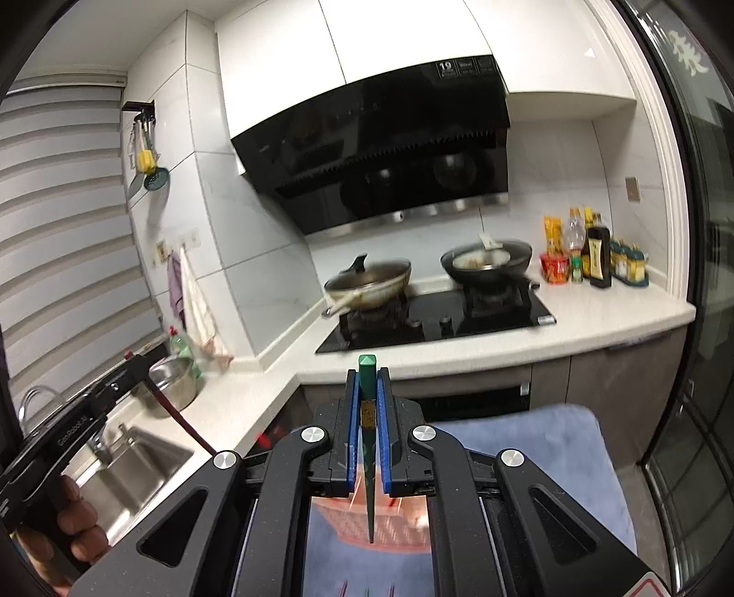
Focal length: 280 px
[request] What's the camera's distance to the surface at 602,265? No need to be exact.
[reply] Close to 74 centimetres.
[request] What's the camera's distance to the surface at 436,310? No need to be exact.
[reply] Close to 101 centimetres.
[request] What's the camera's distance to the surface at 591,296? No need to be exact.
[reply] Close to 75 centimetres.
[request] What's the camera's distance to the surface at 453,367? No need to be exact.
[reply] Close to 70 centimetres.
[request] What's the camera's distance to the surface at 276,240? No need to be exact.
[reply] Close to 108 centimetres.
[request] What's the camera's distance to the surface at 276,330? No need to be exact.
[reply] Close to 101 centimetres.
